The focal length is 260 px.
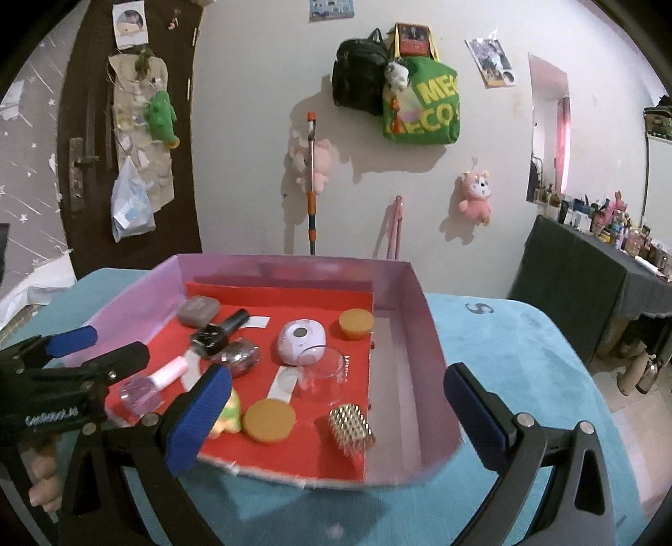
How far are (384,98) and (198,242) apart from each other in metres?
1.20

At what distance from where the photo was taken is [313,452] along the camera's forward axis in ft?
0.51

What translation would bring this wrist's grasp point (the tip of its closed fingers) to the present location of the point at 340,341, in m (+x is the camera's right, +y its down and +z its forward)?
(0.003, 0.015, 0.134)

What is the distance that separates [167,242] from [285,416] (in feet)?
3.98

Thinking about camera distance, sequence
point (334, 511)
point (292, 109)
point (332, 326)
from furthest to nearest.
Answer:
point (292, 109) > point (332, 326) > point (334, 511)

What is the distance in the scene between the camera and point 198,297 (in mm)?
300

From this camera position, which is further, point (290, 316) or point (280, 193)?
point (280, 193)

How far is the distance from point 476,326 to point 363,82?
94.4 centimetres

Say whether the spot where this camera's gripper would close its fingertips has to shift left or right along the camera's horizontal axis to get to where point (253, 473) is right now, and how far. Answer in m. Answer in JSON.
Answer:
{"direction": "left", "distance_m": 0.047}

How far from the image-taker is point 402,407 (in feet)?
0.64

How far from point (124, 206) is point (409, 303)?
96.7 cm

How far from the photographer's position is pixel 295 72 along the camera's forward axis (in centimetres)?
84.8

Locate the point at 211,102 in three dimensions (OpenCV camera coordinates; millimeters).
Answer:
(-639, -962, 928)

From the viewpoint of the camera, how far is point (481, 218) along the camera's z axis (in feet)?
3.31

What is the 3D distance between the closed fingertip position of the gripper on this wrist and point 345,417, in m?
0.06

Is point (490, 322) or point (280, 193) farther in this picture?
point (280, 193)

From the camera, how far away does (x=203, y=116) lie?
3.179 ft

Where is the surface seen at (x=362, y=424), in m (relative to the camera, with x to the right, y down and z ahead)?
(0.017, 0.088, 0.154)

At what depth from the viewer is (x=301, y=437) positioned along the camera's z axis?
0.551 feet

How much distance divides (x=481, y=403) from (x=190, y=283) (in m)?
0.35

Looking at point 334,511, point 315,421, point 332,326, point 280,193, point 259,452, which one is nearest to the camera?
point 334,511

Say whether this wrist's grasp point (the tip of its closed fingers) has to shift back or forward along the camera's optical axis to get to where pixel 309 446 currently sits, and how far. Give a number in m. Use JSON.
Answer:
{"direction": "forward", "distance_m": 0.032}

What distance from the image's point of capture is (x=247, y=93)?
2.980ft

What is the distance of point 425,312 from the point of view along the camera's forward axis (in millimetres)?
206

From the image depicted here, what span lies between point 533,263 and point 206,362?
4.705 feet

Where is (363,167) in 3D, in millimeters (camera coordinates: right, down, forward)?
(121, -557, 1056)

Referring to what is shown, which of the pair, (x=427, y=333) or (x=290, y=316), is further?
(x=290, y=316)
